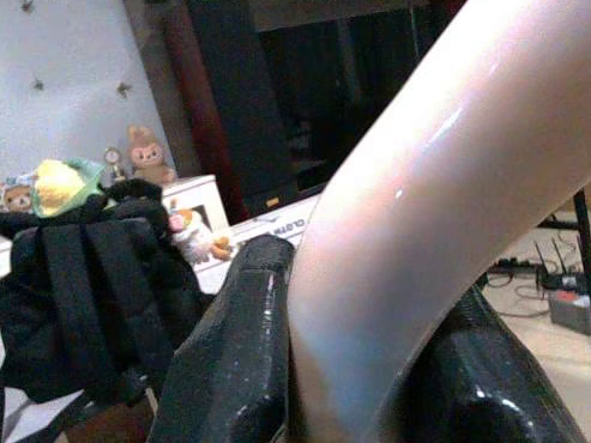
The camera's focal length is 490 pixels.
* **lens-to-pixel (295, 328) distance (inches):** 2.6
* **direct distance pixel (295, 328)–pixel (83, 297) (inches):** 23.9
* **viewer distance to pixel (83, 297) (inches):** 23.8
* **direct distance pixel (37, 240)–pixel (331, 184) (inches):** 25.8
